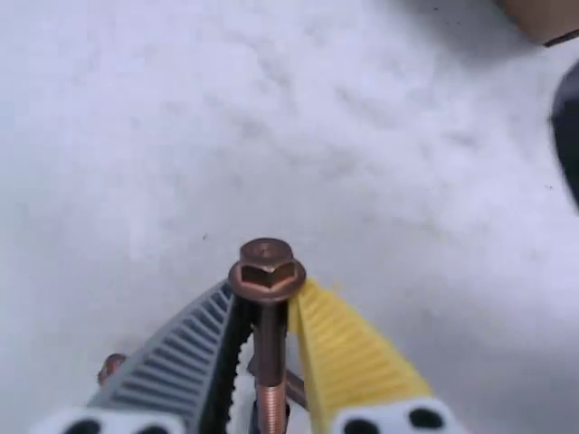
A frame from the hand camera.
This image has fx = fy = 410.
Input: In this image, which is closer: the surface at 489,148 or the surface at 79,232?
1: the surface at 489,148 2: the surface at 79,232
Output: 1: the surface at 489,148
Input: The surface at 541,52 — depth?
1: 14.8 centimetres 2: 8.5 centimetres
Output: 1: 14.8 centimetres
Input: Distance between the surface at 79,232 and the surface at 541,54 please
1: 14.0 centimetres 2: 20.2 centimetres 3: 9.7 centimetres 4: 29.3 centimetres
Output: 2: 20.2 centimetres
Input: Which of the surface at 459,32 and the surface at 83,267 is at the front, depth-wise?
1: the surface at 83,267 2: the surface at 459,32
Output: 2: the surface at 459,32
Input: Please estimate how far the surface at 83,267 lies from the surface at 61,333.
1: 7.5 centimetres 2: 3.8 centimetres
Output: 2: 3.8 centimetres
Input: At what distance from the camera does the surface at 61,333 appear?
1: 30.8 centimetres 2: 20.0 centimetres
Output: 2: 20.0 centimetres
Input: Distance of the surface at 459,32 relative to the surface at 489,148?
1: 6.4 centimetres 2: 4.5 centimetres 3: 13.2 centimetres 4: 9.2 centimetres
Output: 2: 4.5 centimetres
